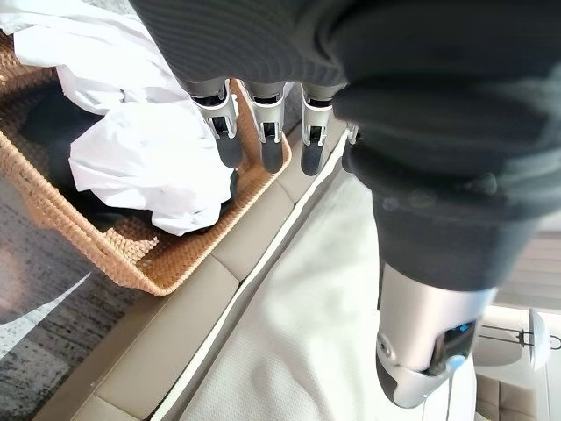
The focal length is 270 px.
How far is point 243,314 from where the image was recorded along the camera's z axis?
41.9cm

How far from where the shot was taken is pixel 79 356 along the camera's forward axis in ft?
1.531

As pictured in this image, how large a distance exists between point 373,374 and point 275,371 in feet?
0.477

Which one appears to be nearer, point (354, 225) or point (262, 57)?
point (262, 57)

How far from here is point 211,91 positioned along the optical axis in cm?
11.0

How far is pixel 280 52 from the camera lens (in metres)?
0.066

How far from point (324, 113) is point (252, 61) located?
0.066m

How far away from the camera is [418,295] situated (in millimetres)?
63

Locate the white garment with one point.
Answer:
(150,158)

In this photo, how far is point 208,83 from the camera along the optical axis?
98 mm

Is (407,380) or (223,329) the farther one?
(223,329)

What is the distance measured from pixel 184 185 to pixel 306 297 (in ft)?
0.783

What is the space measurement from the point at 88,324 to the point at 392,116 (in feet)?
1.965

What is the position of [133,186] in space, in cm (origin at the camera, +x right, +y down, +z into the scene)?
(-17.1, -4.5, 29.8)

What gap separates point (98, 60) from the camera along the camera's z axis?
0.867 feet

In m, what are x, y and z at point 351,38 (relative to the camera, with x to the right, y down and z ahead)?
(0.011, -0.034, 0.049)

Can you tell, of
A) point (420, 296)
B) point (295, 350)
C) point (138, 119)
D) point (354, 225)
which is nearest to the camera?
point (420, 296)

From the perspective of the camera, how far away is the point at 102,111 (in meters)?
0.276
